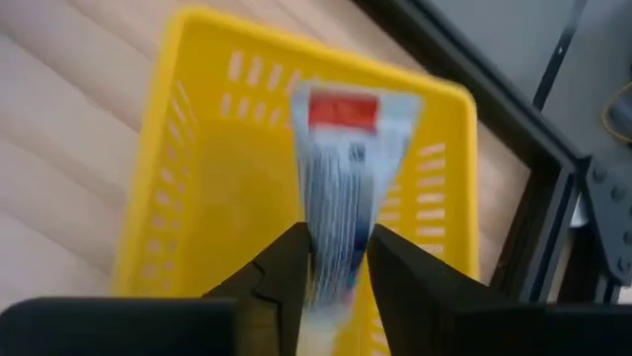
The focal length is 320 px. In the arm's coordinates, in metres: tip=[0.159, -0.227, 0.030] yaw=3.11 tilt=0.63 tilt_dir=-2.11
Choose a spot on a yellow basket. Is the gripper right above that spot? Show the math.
Yellow basket: pixel (197, 198)
Going straight down, the gripper lands at: (344, 233)
Error right in the image: about -0.047 m
Error up in the image: about 0.015 m
Image right, in the arm's axes = (cos(yaw), sin(yaw)) = (cos(3.11), sin(3.11)) = (-1.000, 0.032)
Image up, in the arm's axes = (-sin(yaw), cos(yaw)) = (-0.032, -1.000)
Move = error right * image right + error up * image up = -0.047 * (-1.000, 0.032) + 0.015 * (-0.032, -1.000) = (0.047, -0.017) m
New position = tip + move = (0.159, -0.227) + (0.047, -0.017) = (0.206, -0.244) m
Distance to move = sqrt(0.047^2 + (-0.017)^2) = 0.050 m
Lined up (within 0.02 m)? 0.050 >= 0.02, so no
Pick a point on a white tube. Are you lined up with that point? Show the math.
White tube: pixel (339, 188)
Going straight down, the gripper lands at: (344, 233)
Error right in the image: about -0.009 m
Error up in the image: about 0.012 m
Image right, in the arm's axes = (cos(yaw), sin(yaw)) = (cos(3.11), sin(3.11)) = (-1.000, 0.032)
Image up, in the arm's axes = (-sin(yaw), cos(yaw)) = (-0.032, -1.000)
Move = error right * image right + error up * image up = -0.009 * (-1.000, 0.032) + 0.012 * (-0.032, -1.000) = (0.009, -0.012) m
New position = tip + move = (0.159, -0.227) + (0.009, -0.012) = (0.168, -0.239) m
Distance to move = sqrt(0.009^2 + (-0.012)^2) = 0.015 m
Lined up (within 0.02 m)? 0.015 < 0.02, so yes
